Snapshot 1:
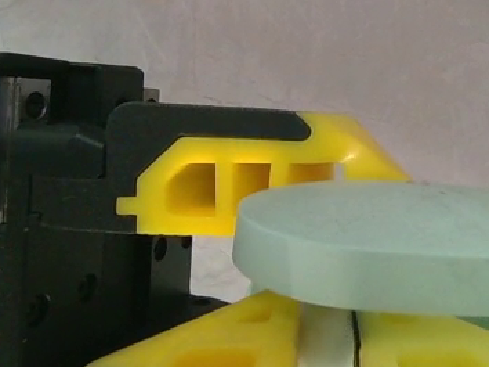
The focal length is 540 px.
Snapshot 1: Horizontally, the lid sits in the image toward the right.
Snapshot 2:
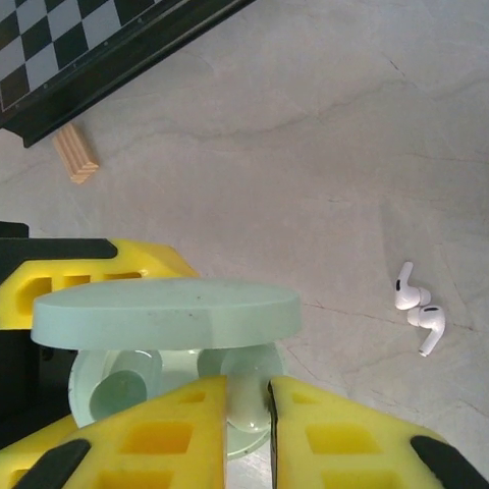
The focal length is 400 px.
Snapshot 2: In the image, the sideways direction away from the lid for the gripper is right.
